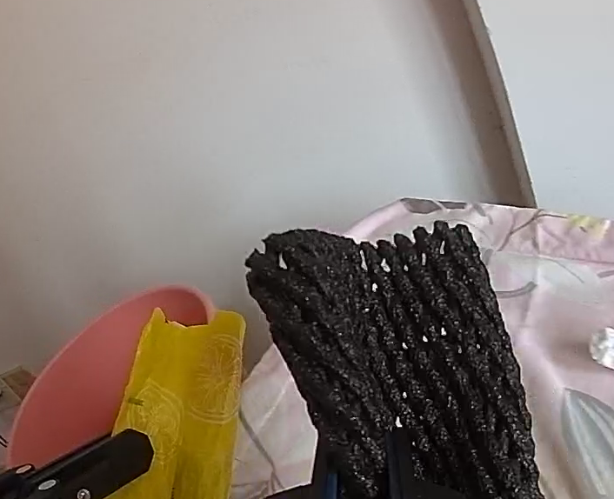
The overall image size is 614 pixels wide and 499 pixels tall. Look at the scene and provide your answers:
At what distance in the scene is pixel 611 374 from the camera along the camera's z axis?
24.0 cm

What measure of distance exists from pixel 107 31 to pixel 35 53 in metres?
0.12

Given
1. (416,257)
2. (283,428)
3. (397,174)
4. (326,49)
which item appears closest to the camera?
(416,257)

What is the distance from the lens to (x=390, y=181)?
762 mm

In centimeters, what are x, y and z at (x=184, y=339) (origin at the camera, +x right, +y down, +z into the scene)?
(-5.0, 3.6, 21.4)

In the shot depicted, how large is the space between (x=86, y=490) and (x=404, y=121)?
0.64m

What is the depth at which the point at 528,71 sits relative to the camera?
0.55m

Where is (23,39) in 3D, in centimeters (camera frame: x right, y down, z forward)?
(-40.9, -30.8, 64.9)

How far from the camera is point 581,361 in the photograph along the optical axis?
256 millimetres

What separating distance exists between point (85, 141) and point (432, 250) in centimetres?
71.9

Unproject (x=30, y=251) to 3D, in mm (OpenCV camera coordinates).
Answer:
(-479, -7, 841)

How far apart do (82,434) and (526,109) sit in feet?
1.94

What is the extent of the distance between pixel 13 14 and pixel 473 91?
0.66 metres

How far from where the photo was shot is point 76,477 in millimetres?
167

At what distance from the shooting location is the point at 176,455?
18.8 centimetres

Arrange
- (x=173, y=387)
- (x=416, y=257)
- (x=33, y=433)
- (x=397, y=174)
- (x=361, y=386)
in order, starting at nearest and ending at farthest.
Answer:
(x=361, y=386), (x=416, y=257), (x=173, y=387), (x=33, y=433), (x=397, y=174)

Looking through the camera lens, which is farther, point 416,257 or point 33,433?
point 33,433

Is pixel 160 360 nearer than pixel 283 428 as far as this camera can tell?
Yes

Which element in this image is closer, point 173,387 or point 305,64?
point 173,387

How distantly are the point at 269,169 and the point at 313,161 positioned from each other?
0.211 feet

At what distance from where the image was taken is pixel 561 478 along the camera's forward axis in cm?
20.9

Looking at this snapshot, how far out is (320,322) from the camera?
12.3cm

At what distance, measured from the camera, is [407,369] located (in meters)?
0.12
